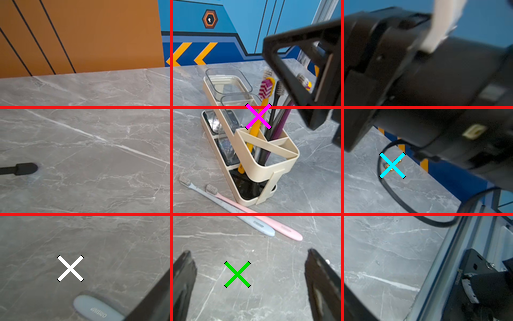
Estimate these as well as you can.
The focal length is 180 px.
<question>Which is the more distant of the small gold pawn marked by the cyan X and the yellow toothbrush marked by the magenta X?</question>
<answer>small gold pawn</answer>
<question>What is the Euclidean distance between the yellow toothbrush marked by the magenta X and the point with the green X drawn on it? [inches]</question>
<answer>8.4</answer>
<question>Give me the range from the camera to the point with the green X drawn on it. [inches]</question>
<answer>10.1</answer>
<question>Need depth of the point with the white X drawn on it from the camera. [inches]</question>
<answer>8.6</answer>
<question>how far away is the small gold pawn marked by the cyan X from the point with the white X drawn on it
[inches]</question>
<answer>25.9</answer>
